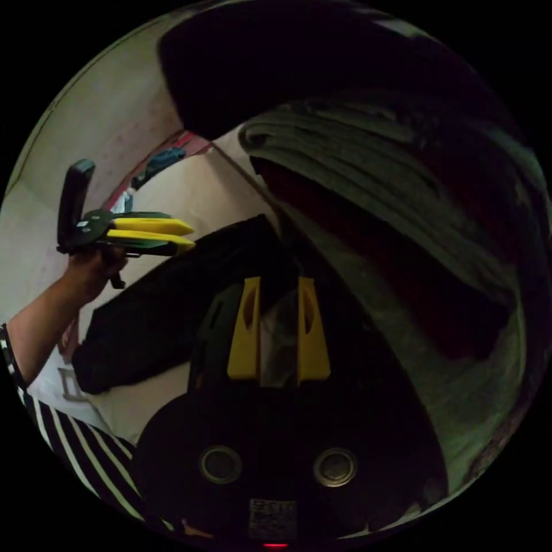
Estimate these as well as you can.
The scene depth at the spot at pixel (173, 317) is 259 mm.
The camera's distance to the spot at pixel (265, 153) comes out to 168 mm.
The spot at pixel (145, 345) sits 251 mm from the camera.
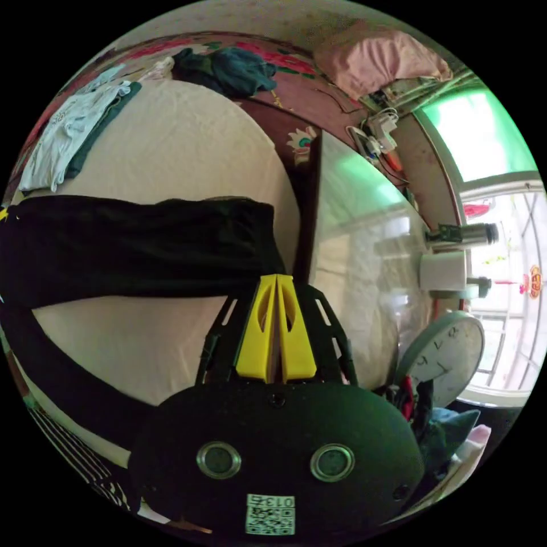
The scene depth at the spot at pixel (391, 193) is 304 mm.
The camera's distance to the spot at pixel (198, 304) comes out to 205 mm.
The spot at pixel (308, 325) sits 79 mm from the camera.
